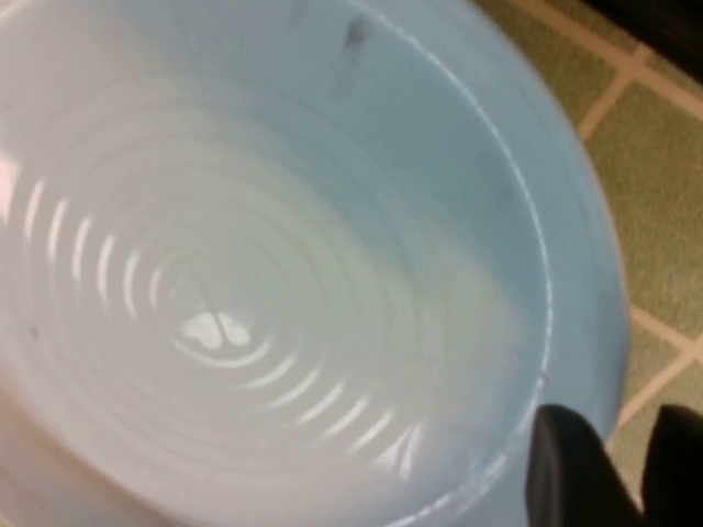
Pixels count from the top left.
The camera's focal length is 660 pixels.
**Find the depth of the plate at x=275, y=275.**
About 17.0cm from the camera.

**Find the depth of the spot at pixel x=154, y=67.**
About 15.4cm from the camera.

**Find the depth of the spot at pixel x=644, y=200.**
About 14.6cm from the camera.

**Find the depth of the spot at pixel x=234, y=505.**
About 20.6cm from the camera.

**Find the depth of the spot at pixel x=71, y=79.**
About 16.0cm from the camera.

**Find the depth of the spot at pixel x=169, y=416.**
About 19.9cm from the camera.

